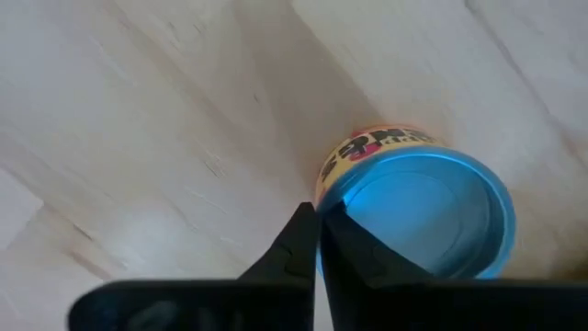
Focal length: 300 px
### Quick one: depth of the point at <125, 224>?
13.9 cm

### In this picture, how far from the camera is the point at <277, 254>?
6.5 cm

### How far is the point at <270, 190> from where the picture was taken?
12.8 cm

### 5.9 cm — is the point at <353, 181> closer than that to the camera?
No

